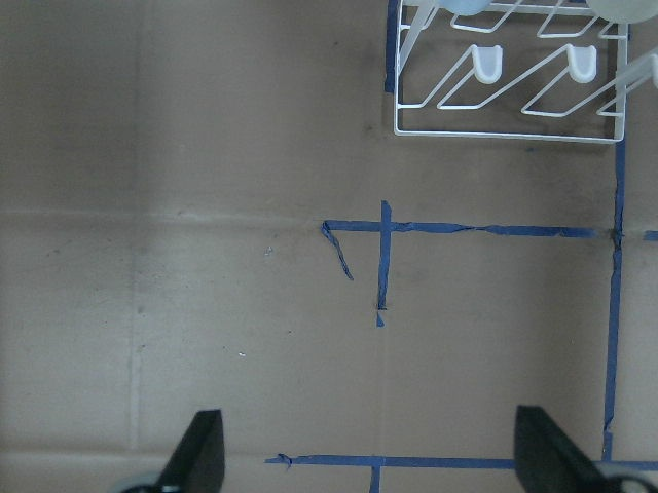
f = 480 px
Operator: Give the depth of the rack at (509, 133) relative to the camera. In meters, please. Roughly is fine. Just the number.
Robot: 0.48
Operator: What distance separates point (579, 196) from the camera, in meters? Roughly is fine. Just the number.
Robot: 0.49
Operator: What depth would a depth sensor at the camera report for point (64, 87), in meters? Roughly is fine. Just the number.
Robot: 0.47
